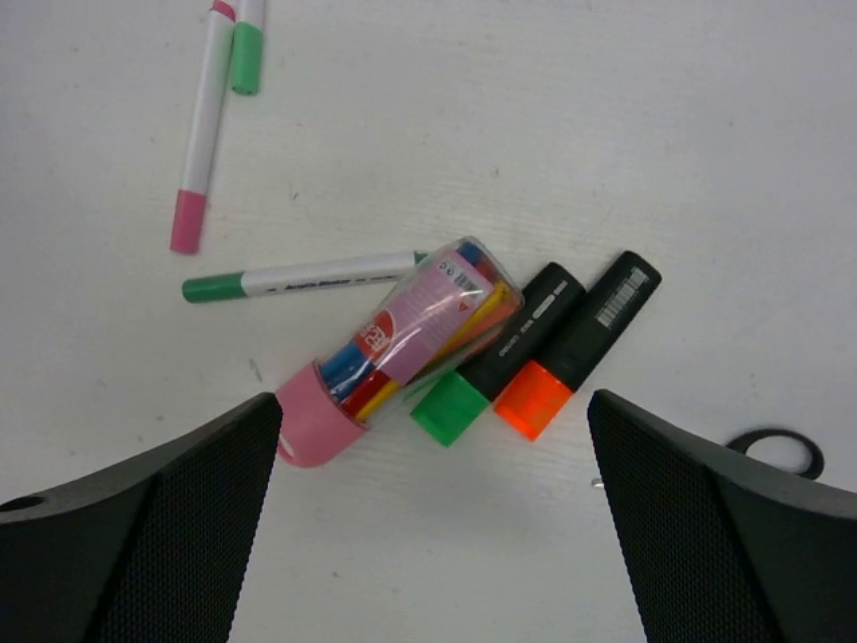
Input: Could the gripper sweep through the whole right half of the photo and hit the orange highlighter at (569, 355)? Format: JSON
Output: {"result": "yes"}
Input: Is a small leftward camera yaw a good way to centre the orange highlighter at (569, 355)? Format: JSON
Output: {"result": "no"}
